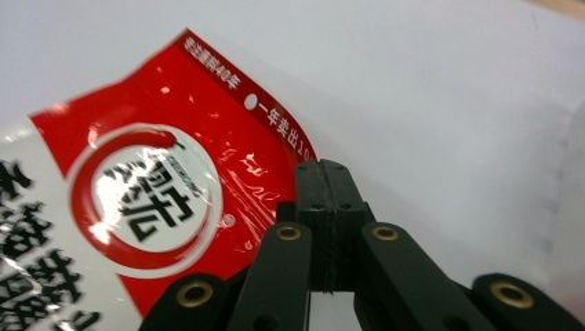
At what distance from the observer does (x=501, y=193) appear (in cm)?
14.4

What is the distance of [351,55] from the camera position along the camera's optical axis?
187mm

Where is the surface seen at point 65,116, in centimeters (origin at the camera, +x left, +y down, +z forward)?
(11.0, -2.4, 14.4)

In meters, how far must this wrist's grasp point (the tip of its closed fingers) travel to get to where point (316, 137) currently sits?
0.046

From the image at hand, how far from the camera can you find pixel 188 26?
7.47 inches

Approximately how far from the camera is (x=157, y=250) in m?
0.118

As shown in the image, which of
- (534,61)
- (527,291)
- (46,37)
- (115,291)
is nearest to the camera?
(527,291)

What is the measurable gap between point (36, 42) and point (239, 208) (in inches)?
6.65

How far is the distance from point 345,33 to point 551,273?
167 millimetres

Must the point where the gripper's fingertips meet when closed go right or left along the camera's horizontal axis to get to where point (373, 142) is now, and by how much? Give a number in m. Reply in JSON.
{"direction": "right", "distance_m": 0.033}

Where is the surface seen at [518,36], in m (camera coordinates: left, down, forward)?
(-0.159, -0.091, 0.210)

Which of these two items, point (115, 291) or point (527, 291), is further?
point (115, 291)

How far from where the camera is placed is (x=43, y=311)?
0.102 meters

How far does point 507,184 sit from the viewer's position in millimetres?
147

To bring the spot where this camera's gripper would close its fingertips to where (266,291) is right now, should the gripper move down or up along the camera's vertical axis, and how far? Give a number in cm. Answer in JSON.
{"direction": "down", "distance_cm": 1.6}

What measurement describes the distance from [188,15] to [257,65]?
0.065m

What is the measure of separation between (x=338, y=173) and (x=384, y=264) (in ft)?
0.150

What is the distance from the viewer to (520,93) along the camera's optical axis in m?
0.181

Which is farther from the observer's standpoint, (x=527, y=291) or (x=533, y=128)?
(x=533, y=128)

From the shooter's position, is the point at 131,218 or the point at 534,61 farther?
the point at 534,61

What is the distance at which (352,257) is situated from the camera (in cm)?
8.0

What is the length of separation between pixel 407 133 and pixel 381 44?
0.233 ft

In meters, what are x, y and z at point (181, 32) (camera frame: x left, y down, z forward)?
(0.069, -0.082, 0.185)

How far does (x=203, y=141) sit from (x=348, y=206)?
0.078 metres

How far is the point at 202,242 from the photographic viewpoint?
100 millimetres

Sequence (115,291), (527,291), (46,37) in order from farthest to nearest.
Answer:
(46,37)
(115,291)
(527,291)

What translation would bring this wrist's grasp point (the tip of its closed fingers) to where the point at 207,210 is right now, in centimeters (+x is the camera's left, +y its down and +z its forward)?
(4.3, 1.2, 0.8)
